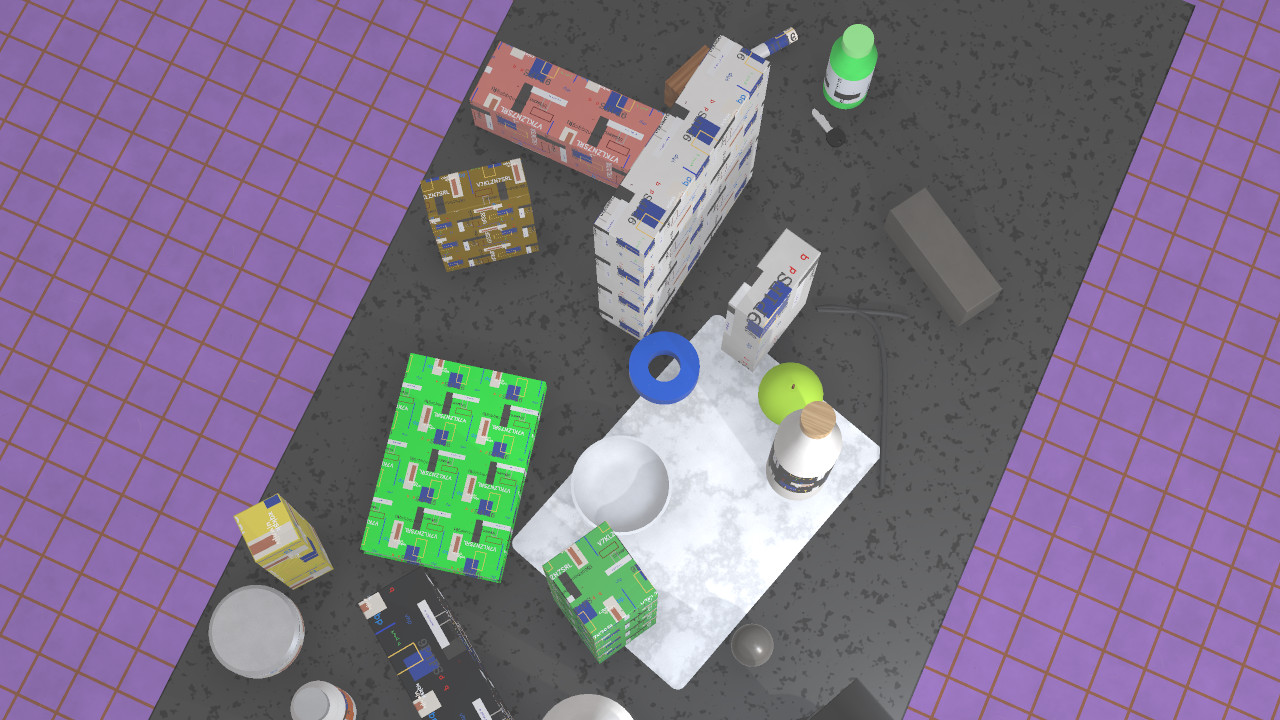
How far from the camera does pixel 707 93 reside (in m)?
1.624

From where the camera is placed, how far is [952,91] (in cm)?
193.3

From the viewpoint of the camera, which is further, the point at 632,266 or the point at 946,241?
the point at 946,241

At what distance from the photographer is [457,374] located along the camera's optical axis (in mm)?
1833

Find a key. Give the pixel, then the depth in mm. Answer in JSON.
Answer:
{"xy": [830, 131], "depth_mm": 1918}

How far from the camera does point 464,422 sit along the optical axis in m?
1.821

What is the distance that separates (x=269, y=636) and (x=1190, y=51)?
170.1 cm

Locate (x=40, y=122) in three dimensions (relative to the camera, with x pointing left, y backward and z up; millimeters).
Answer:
(875, -2756, 346)

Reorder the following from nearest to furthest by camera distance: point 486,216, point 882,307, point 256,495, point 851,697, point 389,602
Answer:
1. point 851,697
2. point 389,602
3. point 486,216
4. point 882,307
5. point 256,495

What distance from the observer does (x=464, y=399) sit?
1826mm

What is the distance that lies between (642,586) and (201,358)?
4.154 ft

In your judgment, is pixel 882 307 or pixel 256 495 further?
pixel 256 495

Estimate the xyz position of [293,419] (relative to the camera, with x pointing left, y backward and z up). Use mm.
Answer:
(485, -2646, -83)

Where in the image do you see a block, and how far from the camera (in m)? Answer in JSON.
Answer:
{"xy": [941, 256], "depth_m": 1.830}

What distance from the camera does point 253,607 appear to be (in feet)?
5.796

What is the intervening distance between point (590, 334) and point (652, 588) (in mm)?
365

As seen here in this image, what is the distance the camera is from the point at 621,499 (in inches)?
71.78

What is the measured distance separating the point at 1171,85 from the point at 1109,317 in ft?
1.217

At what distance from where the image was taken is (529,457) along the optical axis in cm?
182.9
